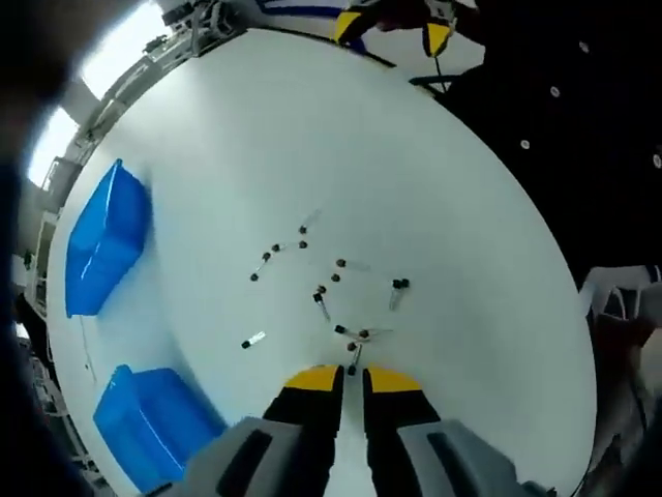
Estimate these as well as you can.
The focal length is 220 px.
sensor-to-desk @ (435, 207) distance:
14.4cm
the point at (200, 155) camera range:
15.9cm
depth of the point at (437, 197):
14.6cm
the point at (250, 395) camera distance:
11.9cm
viewer distance to the point at (421, 156):
15.3cm
the point at (368, 282) camera distance:
13.4cm
